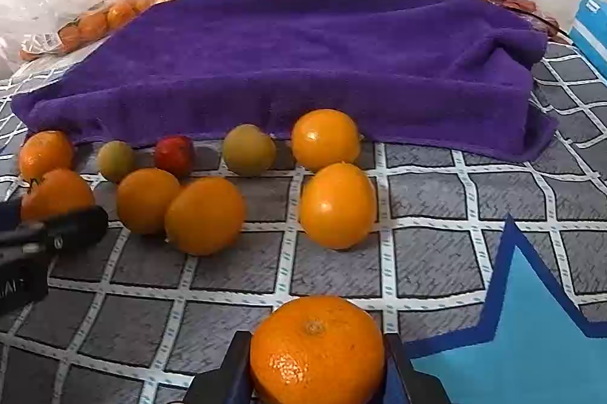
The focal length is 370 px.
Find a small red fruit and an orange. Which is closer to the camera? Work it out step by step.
Small red fruit: pixel (173, 152), depth ~ 18.2 cm
Orange: pixel (317, 351), depth ~ 9.6 cm
Depths: 9.6 < 18.2
Answer: orange
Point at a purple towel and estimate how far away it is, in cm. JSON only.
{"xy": [425, 67], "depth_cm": 22.9}
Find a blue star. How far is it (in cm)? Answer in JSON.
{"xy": [532, 367], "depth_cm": 11.7}
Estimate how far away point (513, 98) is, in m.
0.169
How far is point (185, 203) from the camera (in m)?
0.148
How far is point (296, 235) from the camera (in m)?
0.165
